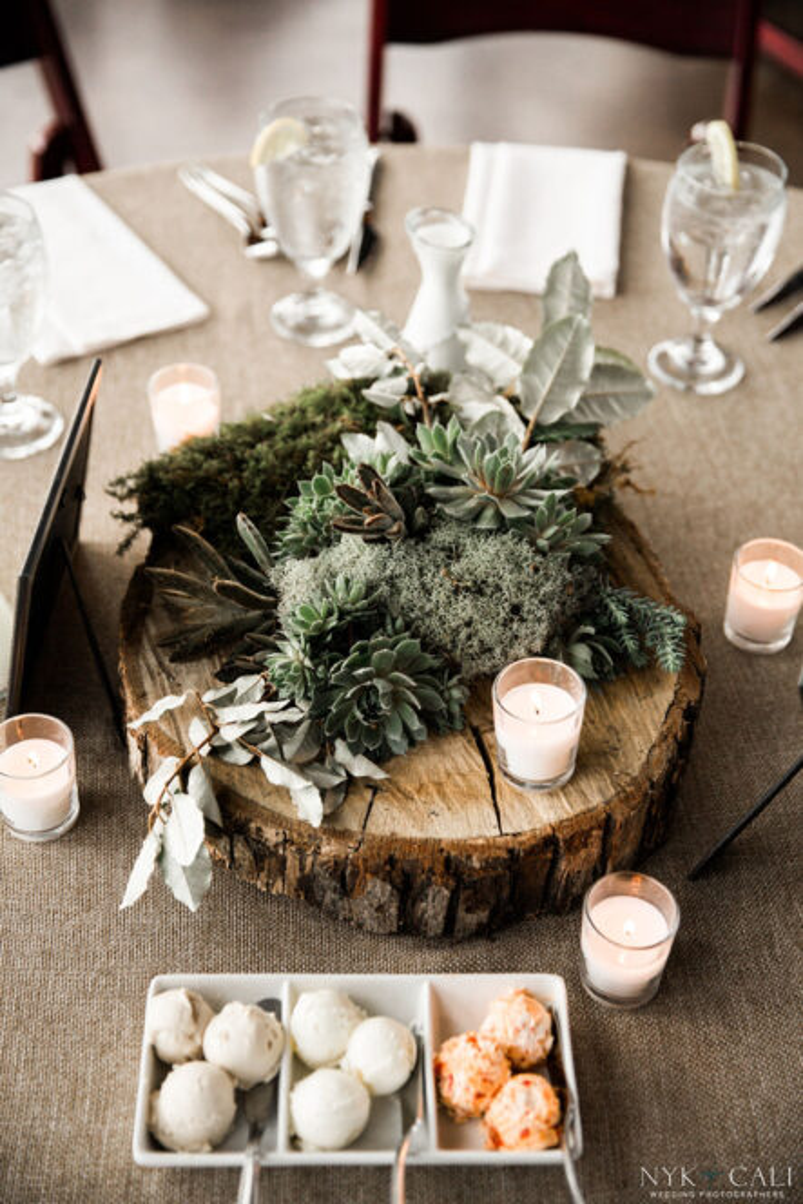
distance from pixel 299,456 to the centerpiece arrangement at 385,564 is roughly fifteen centimetres
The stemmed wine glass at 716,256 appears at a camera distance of one hundred forty centimetres.
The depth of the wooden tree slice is one hundred thirteen centimetres.
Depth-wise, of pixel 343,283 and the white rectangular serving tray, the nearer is the white rectangular serving tray.
